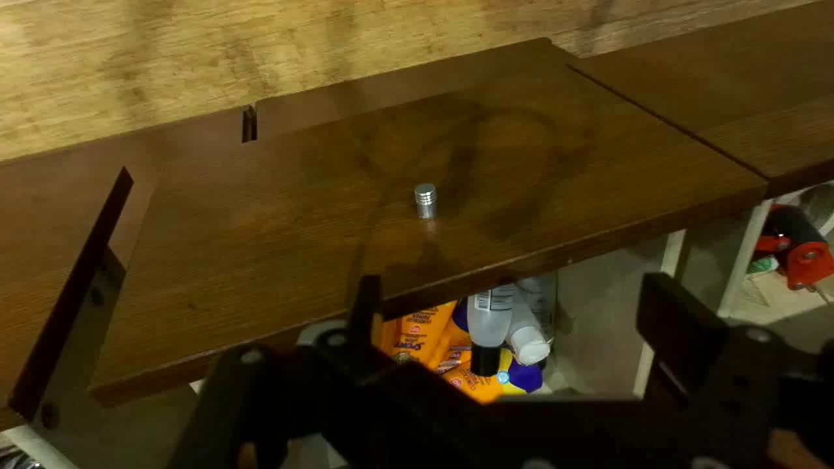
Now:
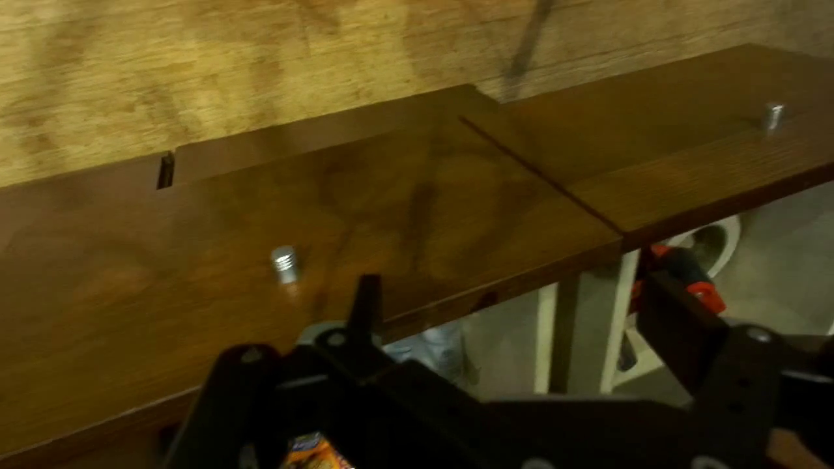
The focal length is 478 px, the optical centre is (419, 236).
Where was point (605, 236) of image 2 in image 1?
[748, 181]
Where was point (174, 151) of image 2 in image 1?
[254, 105]
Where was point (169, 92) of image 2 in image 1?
[250, 46]
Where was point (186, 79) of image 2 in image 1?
[265, 34]
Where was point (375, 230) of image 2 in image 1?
[503, 172]
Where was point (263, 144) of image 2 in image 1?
[338, 99]
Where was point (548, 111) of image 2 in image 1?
[665, 58]
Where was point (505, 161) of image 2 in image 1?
[627, 108]
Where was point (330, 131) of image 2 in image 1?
[403, 86]
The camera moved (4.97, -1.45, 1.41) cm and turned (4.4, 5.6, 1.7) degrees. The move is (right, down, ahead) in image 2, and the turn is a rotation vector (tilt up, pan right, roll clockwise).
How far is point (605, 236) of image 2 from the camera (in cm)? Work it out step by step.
Same point in image 1: (748, 181)
Lens distortion: small
Without the rotation = (748, 181) rotated by (-4.4, -5.6, -1.7) degrees = (680, 212)
Disparity in x = 680 - 605 = 75 px
Pixels from centre = 680 - 419 = 261 px
Depth = (focal length * move right - pixels from centre * move ahead) / disparity = (478 * 4.97 - 261 * 1.41) / 75 = (2375.66 - 368.01) / 75 = 2007.65 / 75 = 26.8 cm
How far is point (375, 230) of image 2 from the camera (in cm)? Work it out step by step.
Same point in image 1: (503, 172)
Lens distortion: small
Without the rotation = (503, 172) rotated by (-4.4, -5.6, -1.7) degrees = (454, 208)
Disparity in x = 454 - 375 = 79 px
Pixels from centre = 454 - 419 = 35 px
Depth = (focal length * move right - pixels from centre * move ahead) / disparity = (478 * 4.97 - 35 * 1.41) / 79 = (2375.66 - 49.35) / 79 = 2326.31 / 79 = 29.4 cm
